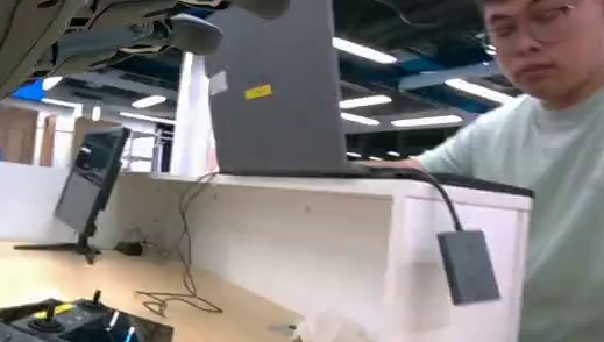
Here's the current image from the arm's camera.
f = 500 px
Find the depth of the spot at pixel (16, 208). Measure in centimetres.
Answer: approximately 128.9 cm
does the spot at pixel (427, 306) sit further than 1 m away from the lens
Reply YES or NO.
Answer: NO
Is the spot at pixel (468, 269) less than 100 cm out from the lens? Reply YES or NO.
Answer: YES
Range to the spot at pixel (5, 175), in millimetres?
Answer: approximately 1280 mm
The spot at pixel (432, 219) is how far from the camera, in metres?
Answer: approximately 0.541 m
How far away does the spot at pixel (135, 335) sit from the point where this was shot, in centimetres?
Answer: approximately 53.7 cm
